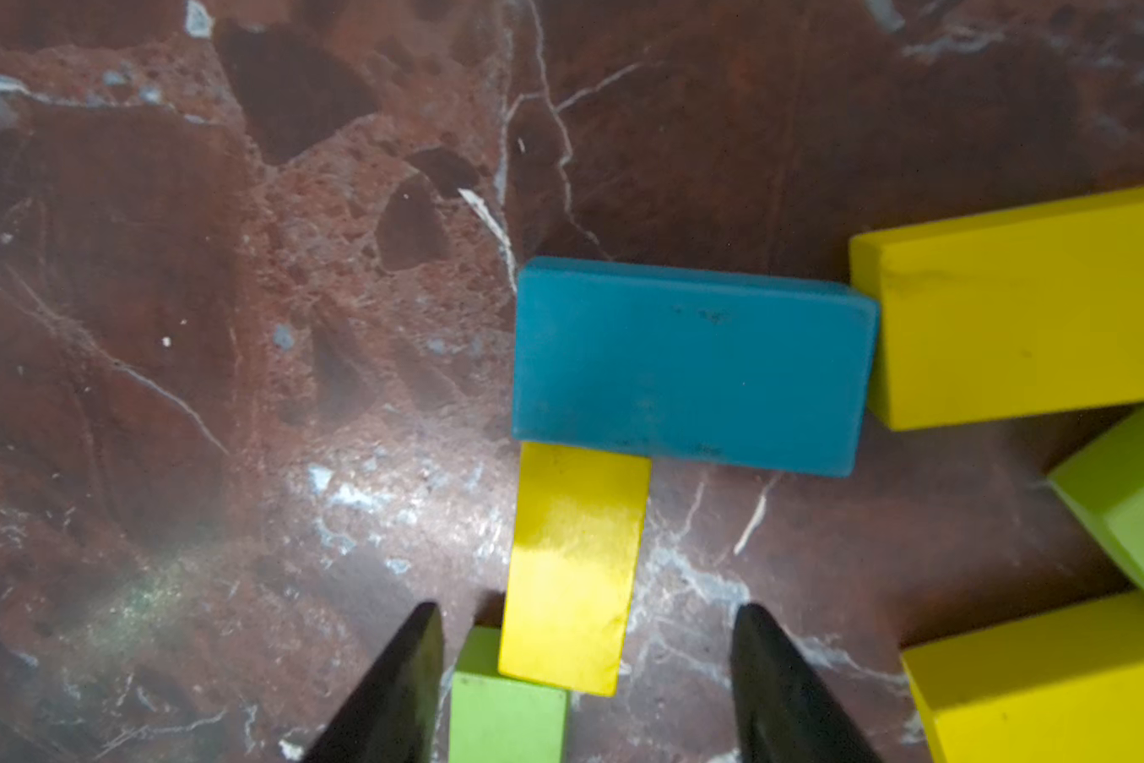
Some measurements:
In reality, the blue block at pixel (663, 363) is 3.1 cm wide.
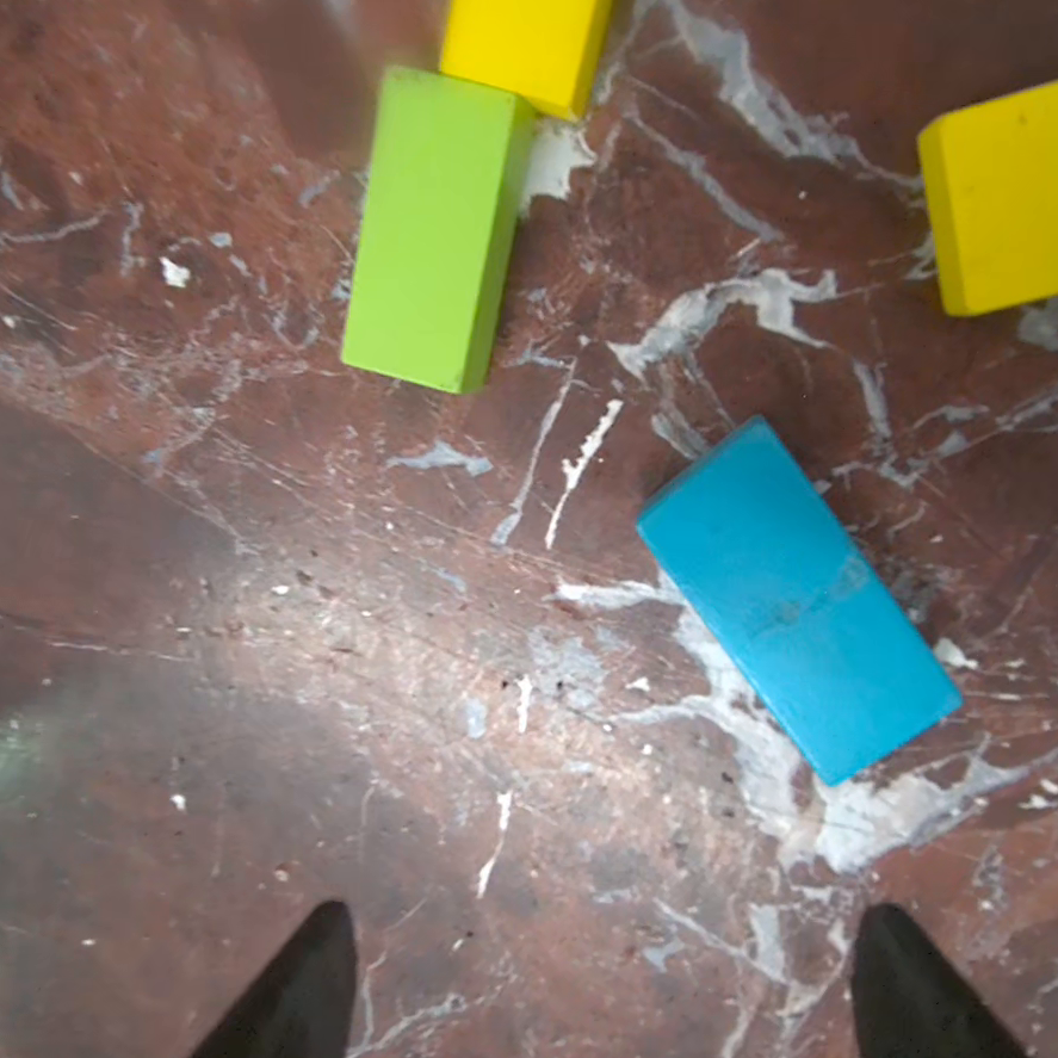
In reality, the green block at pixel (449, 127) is 2.7 cm wide.
